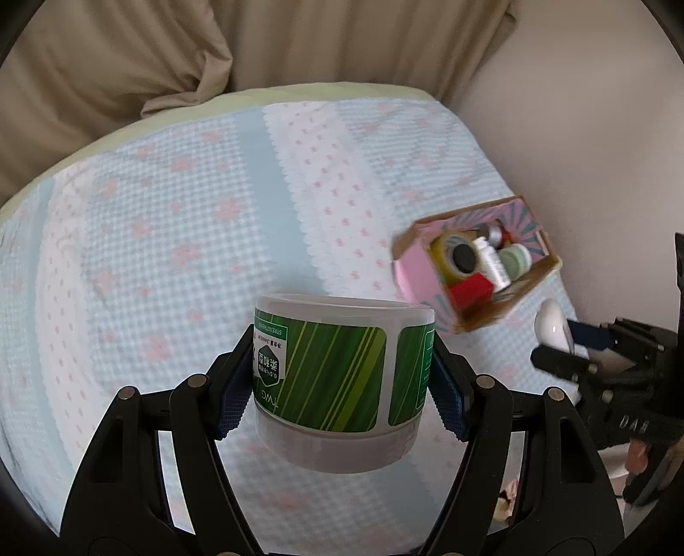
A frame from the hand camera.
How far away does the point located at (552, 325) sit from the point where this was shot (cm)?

13.0 centimeters

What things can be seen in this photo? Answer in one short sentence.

A gripper holding a white tub, an open box of small items, another black gripper with a white object, a patterned bedspread and a tan curtain or cloth.

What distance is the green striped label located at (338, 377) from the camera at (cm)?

6.7 centimeters

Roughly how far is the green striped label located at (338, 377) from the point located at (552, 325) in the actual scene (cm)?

15.4 centimeters

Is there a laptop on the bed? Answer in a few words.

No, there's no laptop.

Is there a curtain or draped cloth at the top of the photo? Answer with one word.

Yes

